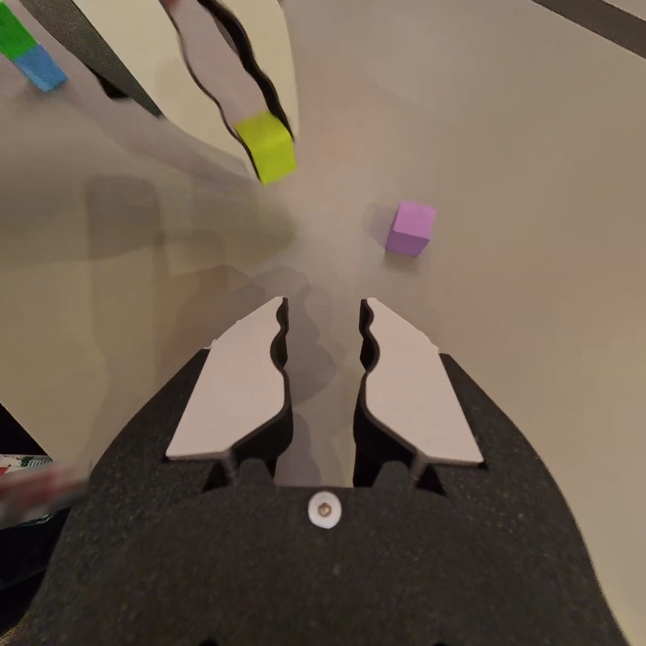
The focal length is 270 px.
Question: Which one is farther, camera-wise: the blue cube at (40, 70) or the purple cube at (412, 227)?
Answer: The more distant is the blue cube.

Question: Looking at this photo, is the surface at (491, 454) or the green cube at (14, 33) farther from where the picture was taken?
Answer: The green cube at (14, 33) is more distant.

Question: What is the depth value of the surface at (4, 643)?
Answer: Its depth is about 60.3cm.

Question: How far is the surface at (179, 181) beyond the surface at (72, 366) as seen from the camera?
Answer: 3.7cm more distance.

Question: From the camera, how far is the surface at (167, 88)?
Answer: Close to 12.1cm.

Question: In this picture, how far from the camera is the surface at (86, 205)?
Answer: About 21.4cm from the camera.

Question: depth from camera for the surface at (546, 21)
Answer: About 26.7cm.

